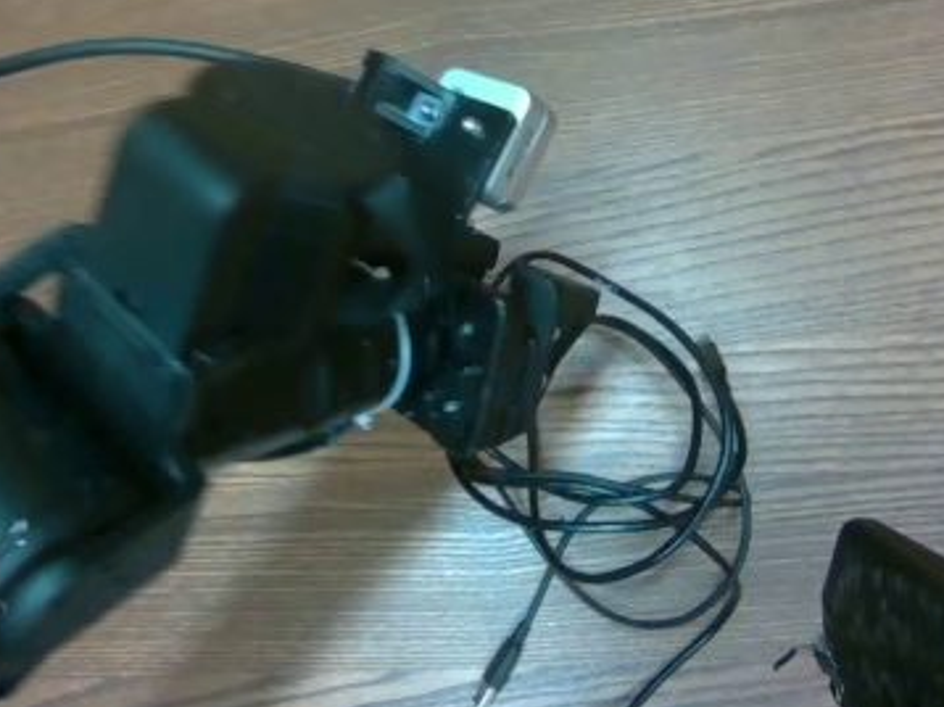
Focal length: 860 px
(1) Work out how far the gripper fingertips are from the small plug.
a) 4 inches
b) 36 inches
c) 8 inches
d) 17 inches
Solution: d)
